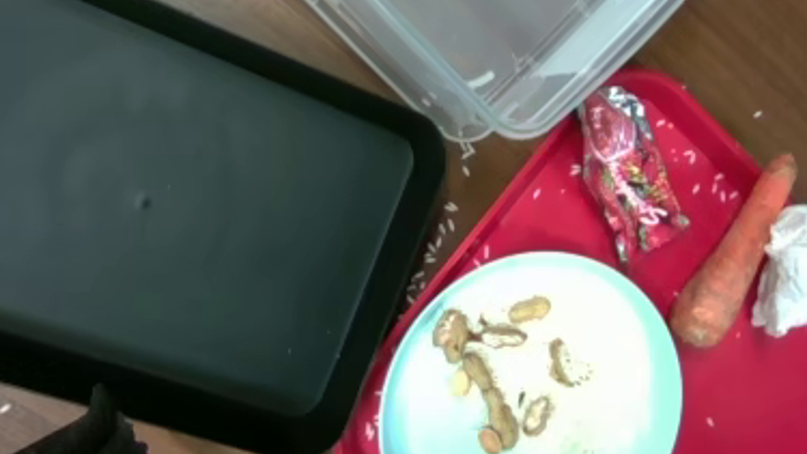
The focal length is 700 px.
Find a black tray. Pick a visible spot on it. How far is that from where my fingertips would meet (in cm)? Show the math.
Where the fingertips would meet: at (471, 446), depth: about 9.5 cm
Black tray: at (117, 207), depth: about 35.0 cm
Ahead = object depth - fingertip depth = 35.0 - 9.5 = 25.5 cm
Right of the fingertips: about -18.1 cm
Down from the fingertips: about -3.0 cm
Total distance = sqrt(ahead^2 + right^2 + down^2) = sqrt(25.5^2 + (-18.1)^2 + (-3.0)^2) = 31.4 cm
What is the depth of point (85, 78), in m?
0.343
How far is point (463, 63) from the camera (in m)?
0.397
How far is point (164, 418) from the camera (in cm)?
34.7
